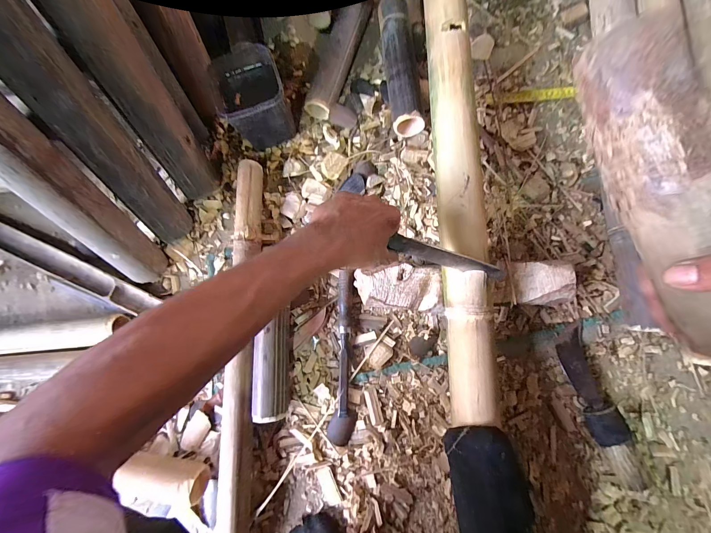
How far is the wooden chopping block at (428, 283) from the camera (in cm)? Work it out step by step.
Edges: (356, 289), (576, 285)
Physical size parallel to the image plane ≈ 36.2 cm
Size in pixels = sqrt((576 - 356)^2 + (289 - 285)^2) = 220 px
Focal length ≈ 300 px
Distance = focal length * physical size / size in pixels = 300 * 36.2 / 220 = 49.4 cm
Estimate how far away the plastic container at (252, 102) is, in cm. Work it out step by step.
Edges: (235, 45), (270, 147)
Physical size parallel to the image plane ≈ 19.1 cm
Size in pixels = sqrt((270 - 235)^2 + (147 - 45)^2) = 108 px
Distance = focal length * physical size / size in pixels = 300 * 19.1 / 108 = 53.1 cm
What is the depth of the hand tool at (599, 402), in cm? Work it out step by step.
Edges: (562, 331), (638, 491)
Physical size parallel to the image plane ≈ 27.3 cm
Size in pixels = sqrt((638 - 562)^2 + (491 - 331)^2) = 177 px
Distance = focal length * physical size / size in pixels = 300 * 27.3 / 177 = 46.3 cm
